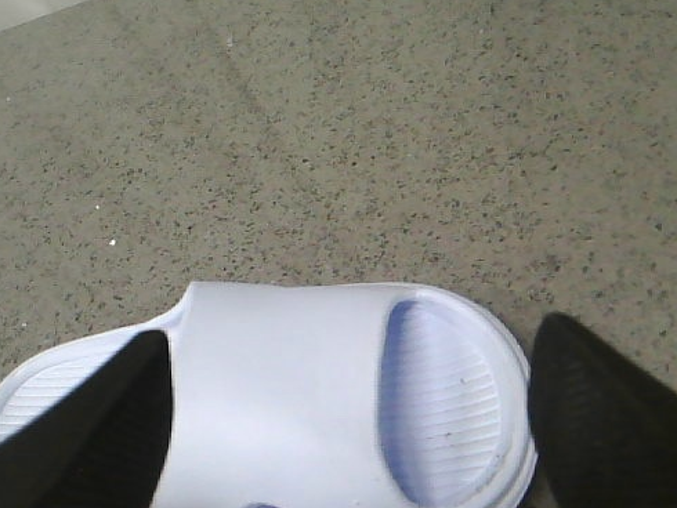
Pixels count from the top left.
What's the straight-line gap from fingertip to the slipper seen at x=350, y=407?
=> 10.8 centimeters
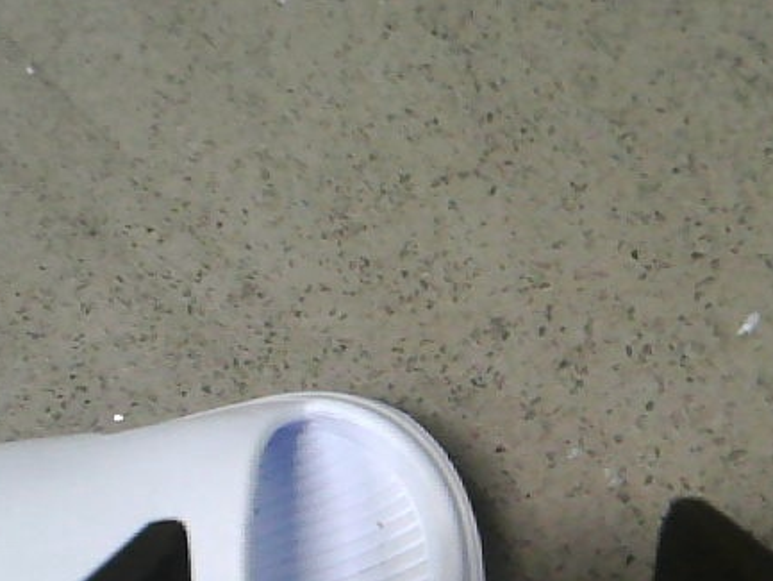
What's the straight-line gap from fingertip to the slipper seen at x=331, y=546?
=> 10.2 centimeters
